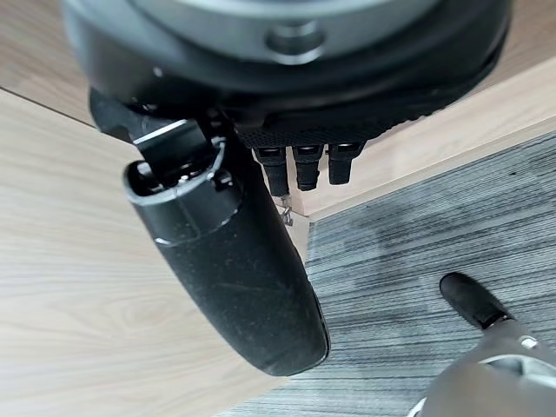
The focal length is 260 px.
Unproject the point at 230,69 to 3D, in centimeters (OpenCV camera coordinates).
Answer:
(-0.8, -2.5, 4.5)

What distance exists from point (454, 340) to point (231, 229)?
0.613m

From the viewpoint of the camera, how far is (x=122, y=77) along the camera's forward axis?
0.048 m

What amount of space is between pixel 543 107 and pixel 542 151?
8.5 cm

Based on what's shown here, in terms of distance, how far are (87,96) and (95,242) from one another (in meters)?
0.192

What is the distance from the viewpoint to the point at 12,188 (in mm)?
271

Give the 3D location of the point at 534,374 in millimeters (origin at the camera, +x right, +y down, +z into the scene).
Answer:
(200, 123, 199)

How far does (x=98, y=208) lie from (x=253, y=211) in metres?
0.342

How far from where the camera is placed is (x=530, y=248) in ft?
1.535

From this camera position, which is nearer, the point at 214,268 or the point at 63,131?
the point at 214,268

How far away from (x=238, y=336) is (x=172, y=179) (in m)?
0.053

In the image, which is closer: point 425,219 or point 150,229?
point 150,229

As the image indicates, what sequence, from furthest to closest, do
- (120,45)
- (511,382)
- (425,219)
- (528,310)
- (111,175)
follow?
(425,219) → (528,310) → (111,175) → (511,382) → (120,45)

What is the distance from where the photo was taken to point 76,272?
1.017ft

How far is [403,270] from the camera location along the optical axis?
0.588 meters

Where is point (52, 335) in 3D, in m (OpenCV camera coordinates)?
(-0.249, 0.132, 0.289)

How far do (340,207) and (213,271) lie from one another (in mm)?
648

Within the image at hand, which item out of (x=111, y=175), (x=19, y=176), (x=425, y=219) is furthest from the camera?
(x=425, y=219)

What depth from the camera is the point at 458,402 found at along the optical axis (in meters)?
0.189

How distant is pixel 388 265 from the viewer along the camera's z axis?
2.004ft

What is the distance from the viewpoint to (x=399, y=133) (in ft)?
1.972

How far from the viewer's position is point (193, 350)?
42.2cm

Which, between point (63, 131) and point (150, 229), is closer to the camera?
point (150, 229)
